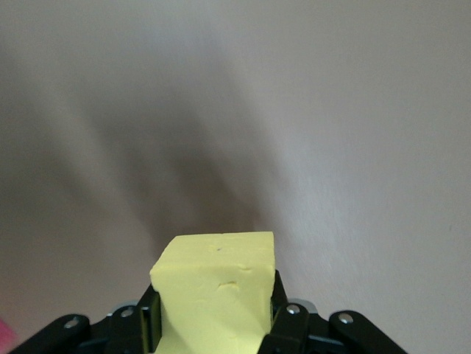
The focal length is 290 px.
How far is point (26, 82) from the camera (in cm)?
22.1
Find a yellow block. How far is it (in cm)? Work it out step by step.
Position in the image: (213, 279)
Edge pixels: (160, 293), (271, 293)
Size in pixels = 271 − 160 = 111 px
True size ≈ 5.2 cm
Depth = focal length × true size / size in pixels = 290 × 5.2 / 111 = 13.6 cm
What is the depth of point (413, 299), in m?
0.215
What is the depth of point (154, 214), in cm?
22.1
